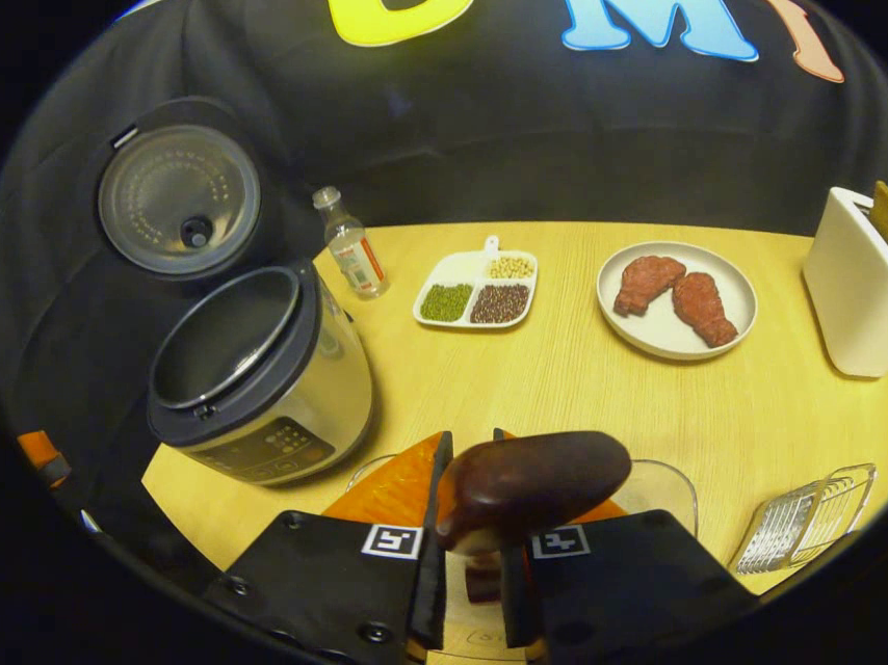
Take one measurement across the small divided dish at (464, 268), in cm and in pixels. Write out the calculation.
Actual size ≈ 16.6 cm
Opposite edges: (426, 280), (535, 284)
Size in pixels = √((535 - 426)² + (284 - 280)²) = 109 px
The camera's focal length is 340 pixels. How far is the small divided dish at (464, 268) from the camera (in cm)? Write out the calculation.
Depth = focal length · actual size / size in pixels = 340 · 16.6 / 109 = 51.8 cm
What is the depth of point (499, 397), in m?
0.338
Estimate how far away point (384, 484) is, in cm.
9.3
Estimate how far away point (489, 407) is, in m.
0.331
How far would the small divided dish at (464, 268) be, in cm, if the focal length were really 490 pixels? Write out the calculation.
Depth = focal length · actual size / size in pixels = 490 · 16.6 / 109 = 74.6 cm
